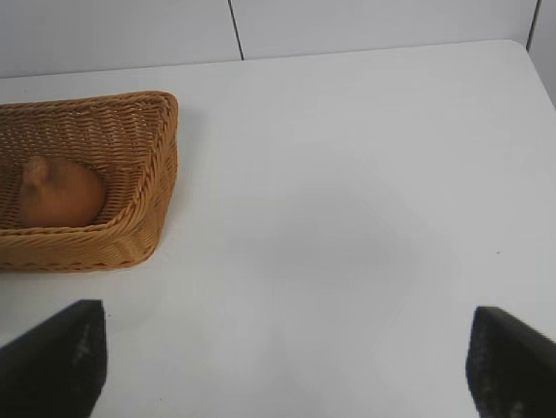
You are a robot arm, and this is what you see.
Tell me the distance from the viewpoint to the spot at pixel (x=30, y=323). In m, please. 0.433 m.
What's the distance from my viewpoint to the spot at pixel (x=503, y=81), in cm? 57.7 cm.
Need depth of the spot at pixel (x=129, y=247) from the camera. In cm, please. 43.8 cm.
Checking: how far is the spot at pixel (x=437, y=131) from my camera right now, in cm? 53.4 cm.
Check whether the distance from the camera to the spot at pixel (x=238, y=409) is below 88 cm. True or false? True.
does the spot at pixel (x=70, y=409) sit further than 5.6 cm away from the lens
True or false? True.
